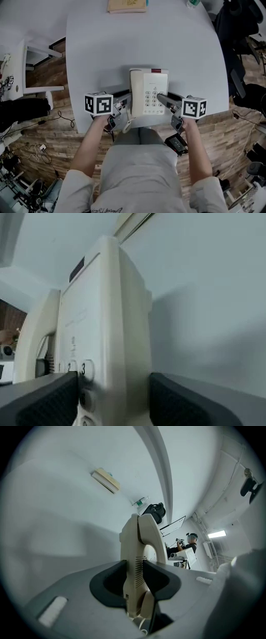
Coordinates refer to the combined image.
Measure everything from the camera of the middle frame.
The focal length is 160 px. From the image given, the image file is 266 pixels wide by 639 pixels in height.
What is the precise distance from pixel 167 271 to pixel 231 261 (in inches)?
4.72

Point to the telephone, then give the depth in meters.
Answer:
[108,360], 0.088 meters

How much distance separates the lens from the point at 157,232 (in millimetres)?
377

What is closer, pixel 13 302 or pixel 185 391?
pixel 185 391

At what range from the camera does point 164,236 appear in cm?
34.2

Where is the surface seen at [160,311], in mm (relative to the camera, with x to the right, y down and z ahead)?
(43, -13, 252)

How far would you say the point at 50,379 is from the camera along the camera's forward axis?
0.082 m

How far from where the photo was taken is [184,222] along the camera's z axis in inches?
11.56

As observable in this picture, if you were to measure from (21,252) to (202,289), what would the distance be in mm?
1495

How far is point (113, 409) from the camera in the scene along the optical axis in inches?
3.24

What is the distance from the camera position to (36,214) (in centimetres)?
81.6

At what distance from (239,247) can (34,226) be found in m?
1.258

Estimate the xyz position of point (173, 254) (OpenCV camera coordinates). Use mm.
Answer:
(81, -125, 286)

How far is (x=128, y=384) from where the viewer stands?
8.9 centimetres

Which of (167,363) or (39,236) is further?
(39,236)

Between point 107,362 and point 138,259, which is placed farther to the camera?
point 138,259

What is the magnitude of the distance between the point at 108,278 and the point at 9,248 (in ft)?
5.099

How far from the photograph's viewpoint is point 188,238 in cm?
26.6
